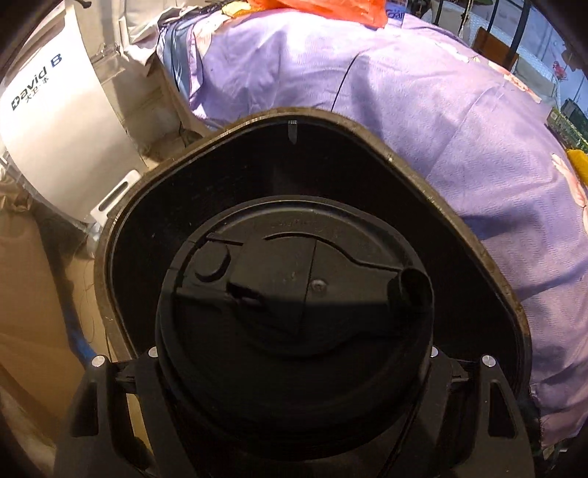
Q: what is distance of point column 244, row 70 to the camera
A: Depth: 200 mm.
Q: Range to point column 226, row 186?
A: I'd estimate 180 mm.
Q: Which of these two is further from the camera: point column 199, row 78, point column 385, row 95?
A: Looks like point column 199, row 78.
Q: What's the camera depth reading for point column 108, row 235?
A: It's 116 mm away.
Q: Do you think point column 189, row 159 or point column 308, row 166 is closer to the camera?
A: It's point column 189, row 159.
